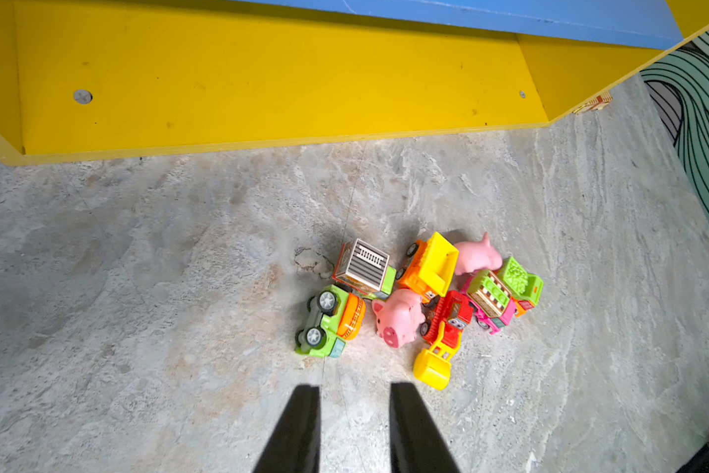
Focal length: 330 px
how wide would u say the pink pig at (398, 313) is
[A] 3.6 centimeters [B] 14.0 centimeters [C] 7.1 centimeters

[A]

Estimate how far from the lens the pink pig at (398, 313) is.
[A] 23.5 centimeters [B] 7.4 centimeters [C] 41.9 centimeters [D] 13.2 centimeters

[A]

